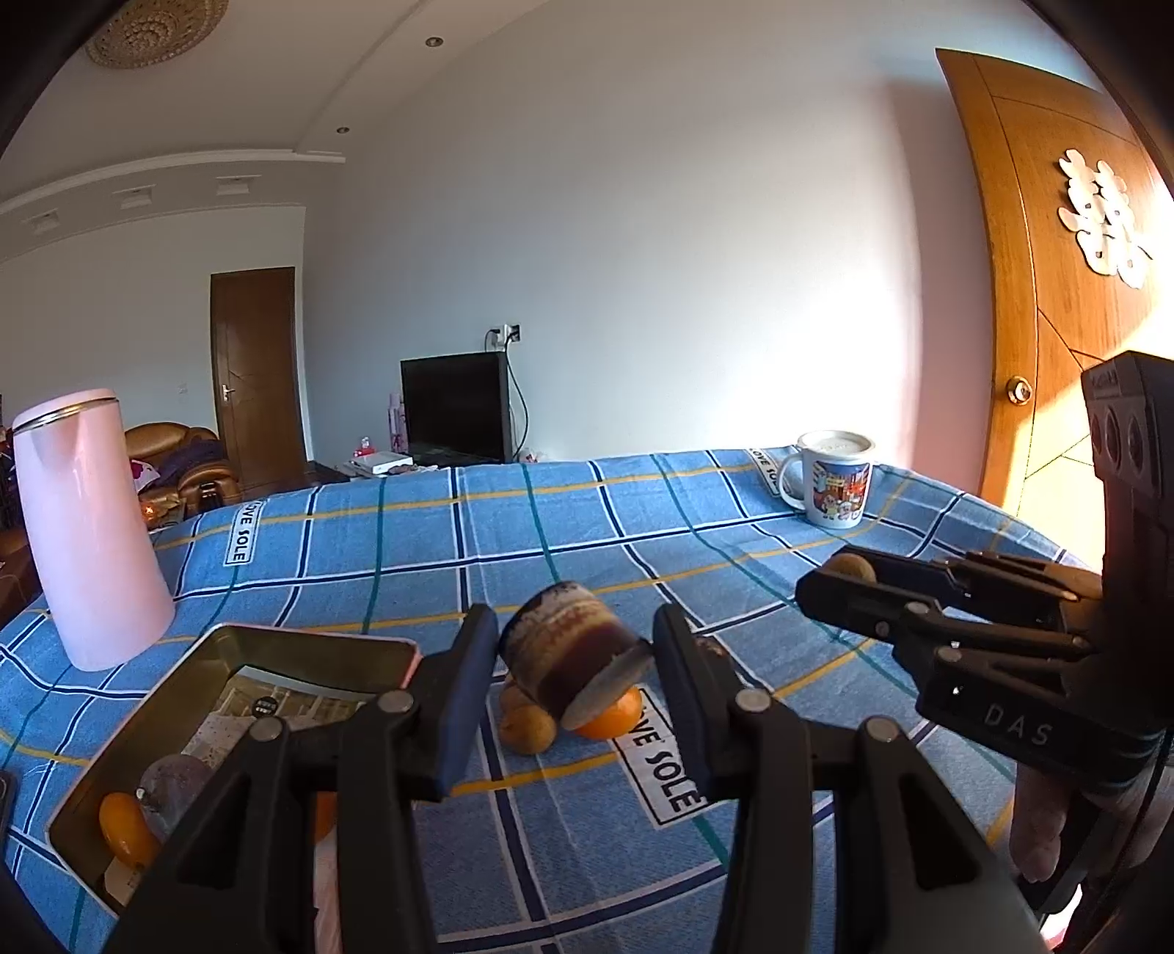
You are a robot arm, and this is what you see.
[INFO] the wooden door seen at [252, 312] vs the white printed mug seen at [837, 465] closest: The white printed mug
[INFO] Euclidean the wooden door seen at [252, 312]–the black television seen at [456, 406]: 313.4 cm
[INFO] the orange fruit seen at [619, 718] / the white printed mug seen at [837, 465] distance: 37.9 cm
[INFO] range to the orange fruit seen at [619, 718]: 19.9 cm
